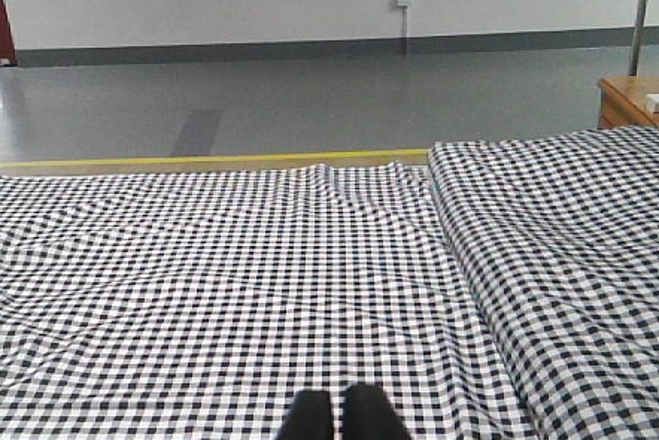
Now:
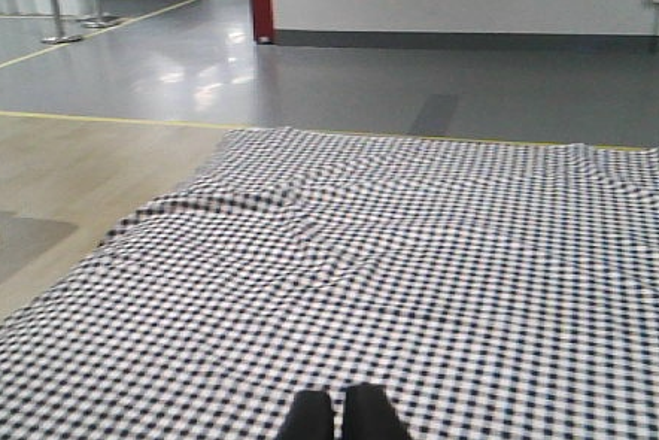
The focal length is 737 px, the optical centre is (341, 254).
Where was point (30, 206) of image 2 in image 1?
out of view
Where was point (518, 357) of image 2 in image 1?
[244, 439]
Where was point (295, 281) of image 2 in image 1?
out of view
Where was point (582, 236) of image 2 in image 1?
[320, 272]
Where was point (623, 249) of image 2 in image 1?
[361, 282]
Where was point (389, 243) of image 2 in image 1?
[106, 311]
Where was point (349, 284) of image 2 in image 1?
[48, 375]
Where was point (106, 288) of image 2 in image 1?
out of view
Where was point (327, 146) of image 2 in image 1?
[43, 193]
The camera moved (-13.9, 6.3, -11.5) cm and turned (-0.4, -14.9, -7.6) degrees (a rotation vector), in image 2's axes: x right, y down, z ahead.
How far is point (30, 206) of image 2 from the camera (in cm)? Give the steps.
Match in image 1: out of view, so can't triangulate
Depth ≈ 274.4 cm
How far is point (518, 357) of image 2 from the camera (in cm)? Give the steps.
Match in image 1: (244, 439)
Lens distortion: small
Without the rotation = (244, 439) rotated by (0.4, 14.9, 7.6) degrees = (413, 431)
Shift in x = 413 - 518 = -105 px
Pixels from centre = 413 - 341 = 72 px
Depth = (focal length × move right - pixels from centre × move ahead) / shift = (737 × (-13.9) - 72 × (-11.5)) / (-105) = (-10244.3 - (-828)) / (-105) = -9416.3 / (-105) = 89.7 cm
